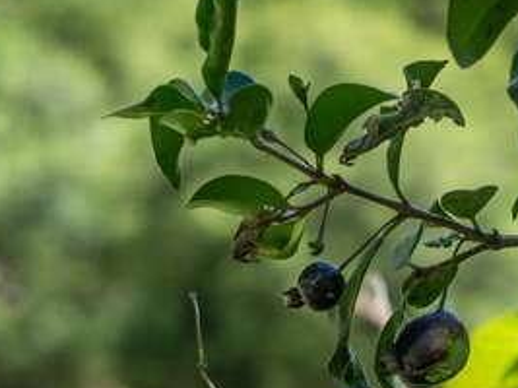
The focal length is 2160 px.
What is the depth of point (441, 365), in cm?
40.6
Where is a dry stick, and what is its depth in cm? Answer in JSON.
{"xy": [435, 218], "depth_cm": 40.7}
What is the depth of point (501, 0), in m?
0.372
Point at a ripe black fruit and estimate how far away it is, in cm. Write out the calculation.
Pixel: (431, 350)
Opposite edges: (402, 377), (462, 323)
Apparent span = √((462 - 402)² + (377 - 323)²) = 81 px
Real span ≈ 1.5 cm
Distance from the camera = focal length · real span / apparent span = 2160 · 1.5 / 81 = 40.0 cm
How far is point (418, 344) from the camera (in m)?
0.405
